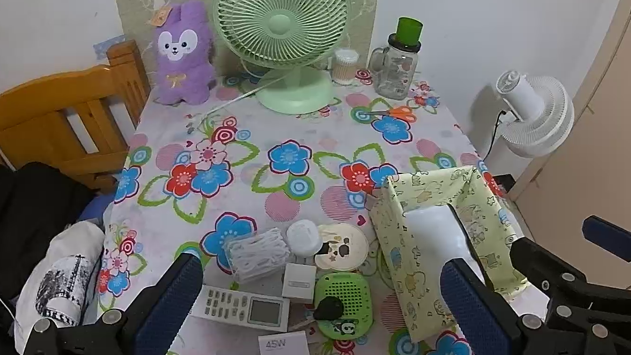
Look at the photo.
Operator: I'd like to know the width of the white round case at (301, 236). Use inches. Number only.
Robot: 1.8
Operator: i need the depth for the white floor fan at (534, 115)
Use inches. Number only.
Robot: 27.0
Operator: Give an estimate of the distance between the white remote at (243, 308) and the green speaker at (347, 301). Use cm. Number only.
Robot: 13.1
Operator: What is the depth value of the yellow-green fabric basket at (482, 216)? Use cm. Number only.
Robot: 36.9
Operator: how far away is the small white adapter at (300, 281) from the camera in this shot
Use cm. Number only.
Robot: 34.1
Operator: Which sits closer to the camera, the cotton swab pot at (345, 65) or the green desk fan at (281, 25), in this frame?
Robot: green desk fan
